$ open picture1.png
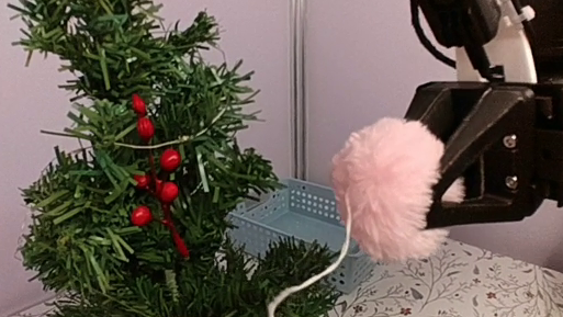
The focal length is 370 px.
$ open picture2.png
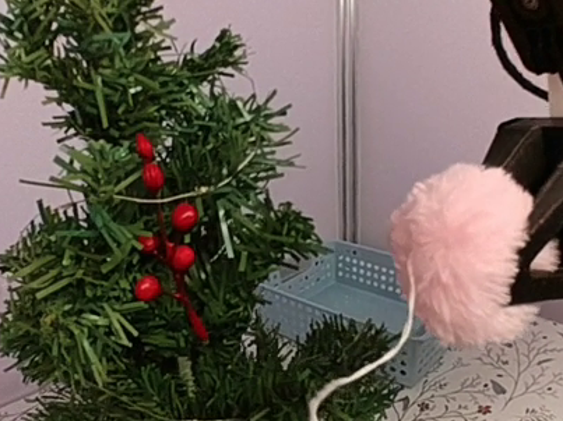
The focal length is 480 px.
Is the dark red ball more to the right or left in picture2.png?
Left.
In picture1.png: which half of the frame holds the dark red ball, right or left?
Left.
